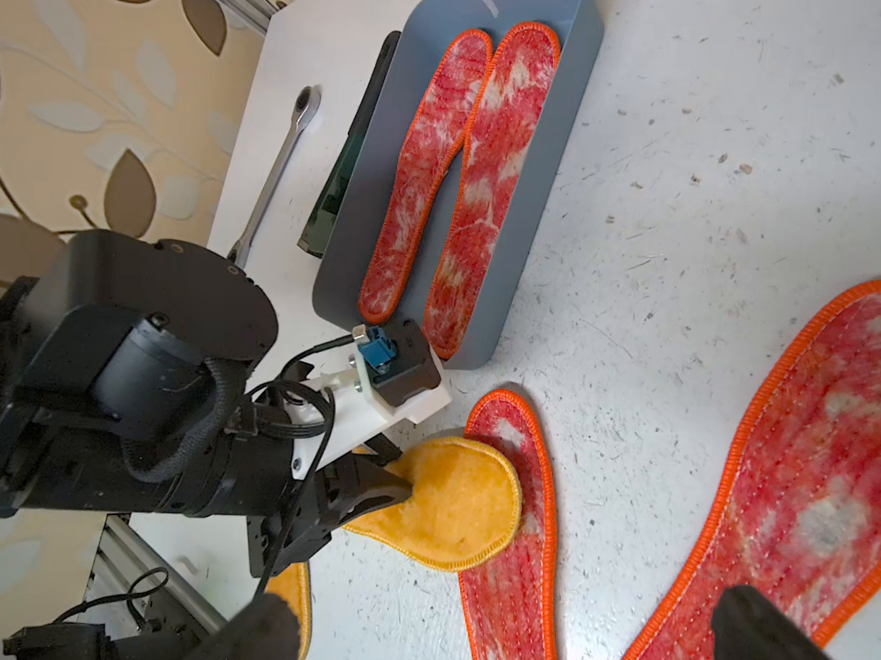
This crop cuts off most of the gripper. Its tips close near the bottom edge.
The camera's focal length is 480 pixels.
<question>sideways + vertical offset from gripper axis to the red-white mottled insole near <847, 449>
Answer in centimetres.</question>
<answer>right 14.6 centimetres, down 3.6 centimetres</answer>
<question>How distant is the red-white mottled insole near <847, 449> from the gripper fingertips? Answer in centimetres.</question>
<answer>18.1 centimetres</answer>
